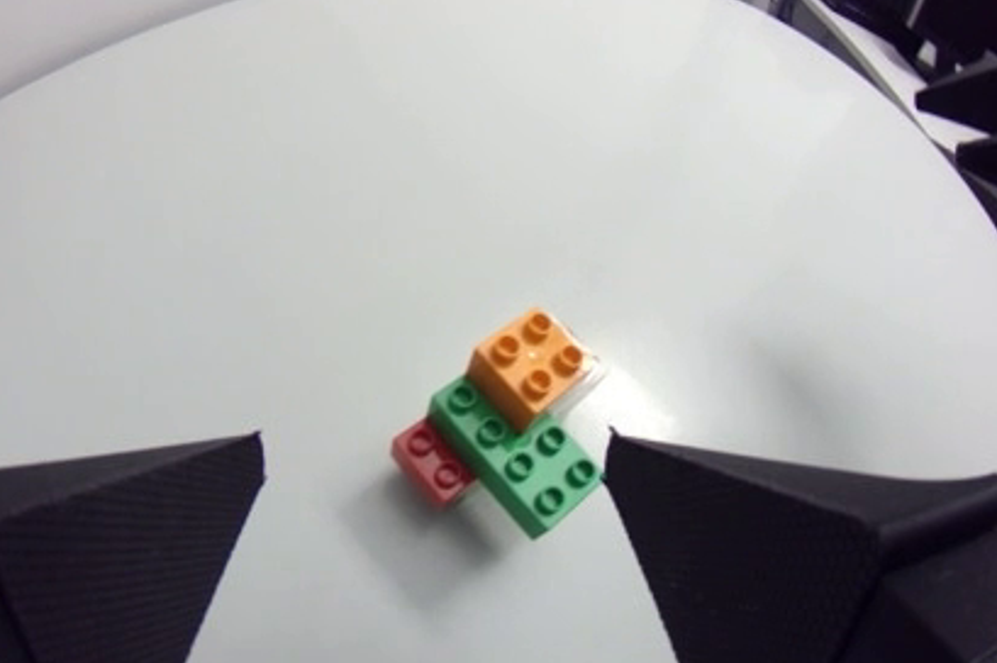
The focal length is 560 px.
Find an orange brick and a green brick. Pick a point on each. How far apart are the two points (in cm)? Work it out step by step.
Orange brick: at (530, 359), depth ≈ 18.7 cm
Green brick: at (535, 469), depth ≈ 18.1 cm
Gap in the image plane ≈ 3.7 cm
Depth gap = 18.7 - 18.1 = 0.6 cm
Straight-line distance = √(gap in the image plane² + depth gap²) = √(3.7² + 0.6²) = 3.7 cm
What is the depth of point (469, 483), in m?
0.20
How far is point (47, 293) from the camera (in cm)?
26.0
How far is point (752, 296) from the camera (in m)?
0.32
